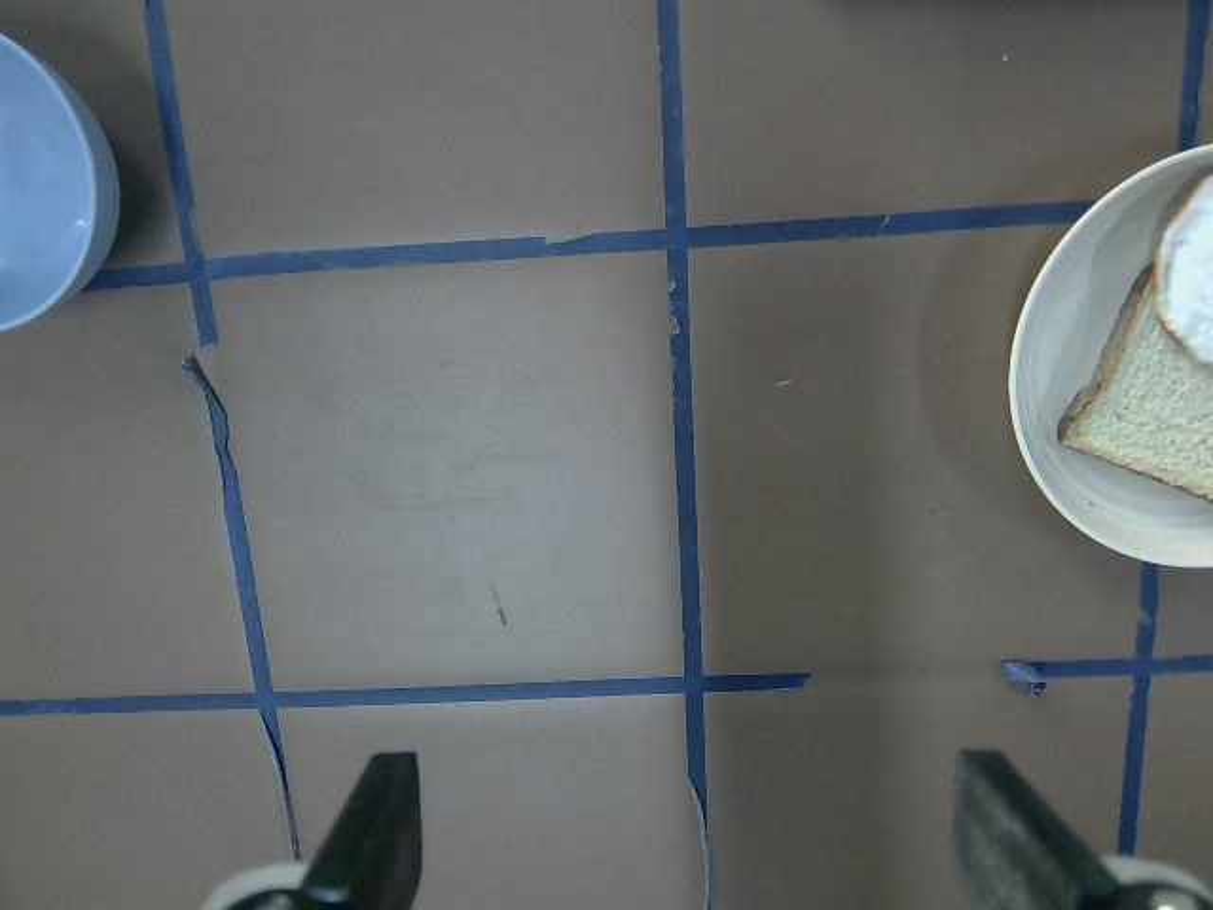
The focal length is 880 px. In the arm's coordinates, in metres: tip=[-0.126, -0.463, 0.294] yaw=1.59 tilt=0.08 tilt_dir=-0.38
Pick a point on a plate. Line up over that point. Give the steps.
Plate: pixel (1151, 522)
Going straight down, the gripper lands at: (657, 459)
Gap right in the image ≈ 0.248 m
Gap up in the image ≈ -0.032 m
Image right, in the arm's axes = (cos(yaw), sin(yaw)) = (cos(1.59), sin(1.59)) = (-0.019, 1.000)
Image up, in the arm's axes = (-sin(yaw), cos(yaw)) = (-1.000, -0.019)
Move = gap right × image right + gap up × image up = 0.248 × (-0.019, 1.000) + (-0.032) × (-1.000, -0.019) = (0.027, 0.249) m
Goal = tip + move = (-0.126, -0.463) + (0.027, 0.249) = (-0.099, -0.214) m
Distance to move = √(0.027² + 0.249²) = 0.250 m
Already lined up (within 0.02 m)? 0.250 ≥ 0.02, so no
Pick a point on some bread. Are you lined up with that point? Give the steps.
Bread: pixel (1143, 412)
Going straight down, the gripper lands at: (657, 459)
Gap right in the image ≈ 0.233 m
Gap up in the image ≈ 0.027 m
Image right, in the arm's axes = (cos(yaw), sin(yaw)) = (cos(1.59), sin(1.59)) = (-0.019, 1.000)
Image up, in the arm's axes = (-sin(yaw), cos(yaw)) = (-1.000, -0.019)
Move = gap right × image right + gap up × image up = 0.233 × (-0.019, 1.000) + 0.027 × (-1.000, -0.019) = (-0.031, 0.232) m
Goal = tip + move = (-0.126, -0.463) + (-0.031, 0.232) = (-0.157, -0.231) m
Distance to move = √((-0.031)² + 0.232²) = 0.234 m
Lined up (within 0.02 m)? 0.234 ≥ 0.02, so no
